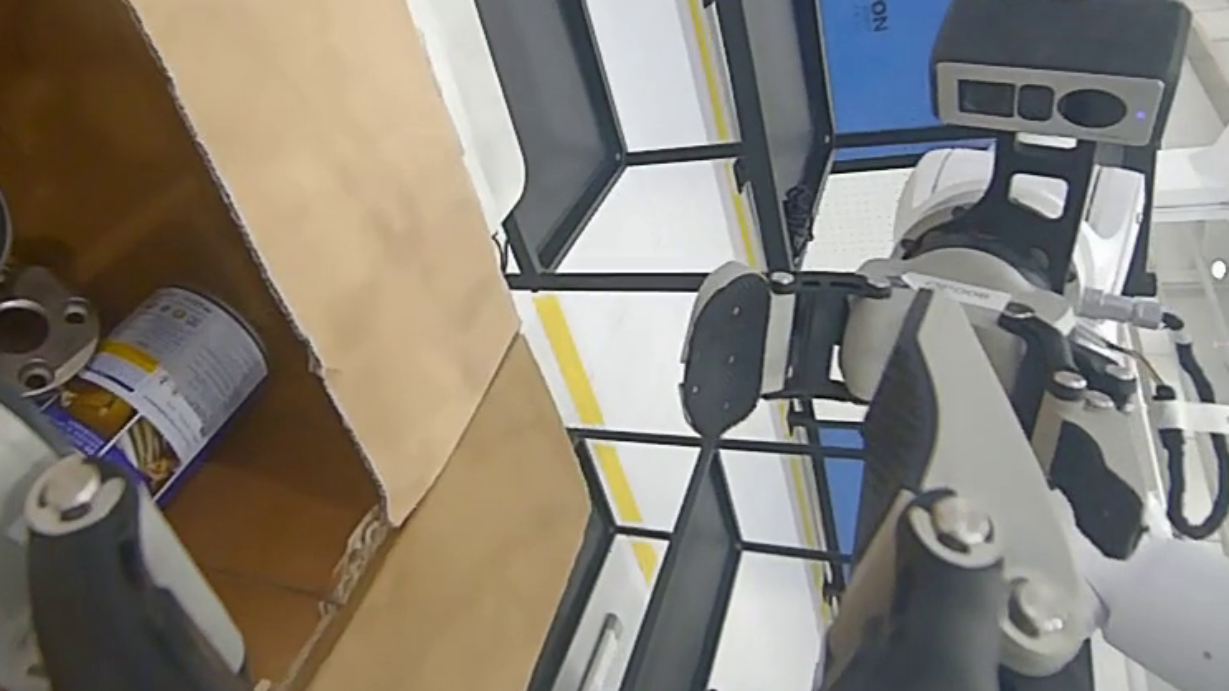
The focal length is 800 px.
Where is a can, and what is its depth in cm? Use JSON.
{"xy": [184, 364], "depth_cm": 31.5}
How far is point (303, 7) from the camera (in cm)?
24.2
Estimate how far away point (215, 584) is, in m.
0.271
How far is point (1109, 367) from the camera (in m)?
0.239
